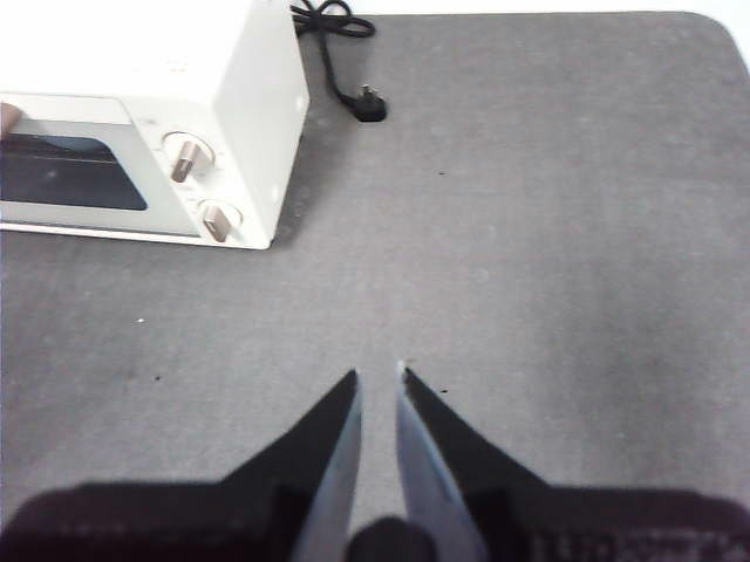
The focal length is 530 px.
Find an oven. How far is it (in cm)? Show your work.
Location: (264, 105)
Opposite edges: (19, 124), (302, 124)
Apparent size = 302 - 19 = 283 px
Physical size ≈ 25.1 cm
Distance = focal length · physical size / apparent size = 530 · 25.1 / 283 = 47.0 cm
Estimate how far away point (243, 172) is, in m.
0.409
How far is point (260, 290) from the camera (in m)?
0.504
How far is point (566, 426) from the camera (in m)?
0.429
